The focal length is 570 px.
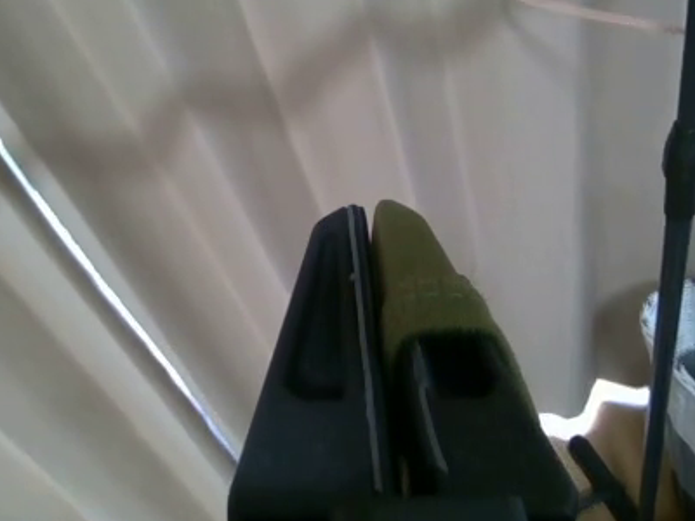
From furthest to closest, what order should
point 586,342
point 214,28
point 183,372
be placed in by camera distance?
point 586,342 → point 183,372 → point 214,28

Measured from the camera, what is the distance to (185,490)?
3.316ft

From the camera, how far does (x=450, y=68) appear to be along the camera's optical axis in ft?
2.20

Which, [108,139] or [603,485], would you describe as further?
[603,485]

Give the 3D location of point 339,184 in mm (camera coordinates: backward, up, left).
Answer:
(-709, 96, 11)

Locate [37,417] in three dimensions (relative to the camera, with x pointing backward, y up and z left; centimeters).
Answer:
(-75.2, -21.2, 41.9)

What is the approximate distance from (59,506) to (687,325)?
3.199 ft

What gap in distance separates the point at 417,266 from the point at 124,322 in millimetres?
669

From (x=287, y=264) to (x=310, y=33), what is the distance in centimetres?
27.8

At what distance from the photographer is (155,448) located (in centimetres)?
92.1

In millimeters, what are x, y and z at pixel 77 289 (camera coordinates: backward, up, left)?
(-636, -32, 309)

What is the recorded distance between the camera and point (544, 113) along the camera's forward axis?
0.70 metres

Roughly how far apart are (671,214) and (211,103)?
1.489ft

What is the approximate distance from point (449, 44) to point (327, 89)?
0.15 metres

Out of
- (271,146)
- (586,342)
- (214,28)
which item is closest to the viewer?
(214,28)

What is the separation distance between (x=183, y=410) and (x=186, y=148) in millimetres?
411

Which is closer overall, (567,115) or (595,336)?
(567,115)

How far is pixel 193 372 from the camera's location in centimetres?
77.5

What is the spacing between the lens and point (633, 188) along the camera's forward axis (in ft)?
2.67

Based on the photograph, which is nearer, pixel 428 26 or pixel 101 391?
pixel 428 26

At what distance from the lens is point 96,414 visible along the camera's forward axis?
0.83 meters

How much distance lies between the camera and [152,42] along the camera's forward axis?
508 mm

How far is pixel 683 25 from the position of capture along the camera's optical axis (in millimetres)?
674
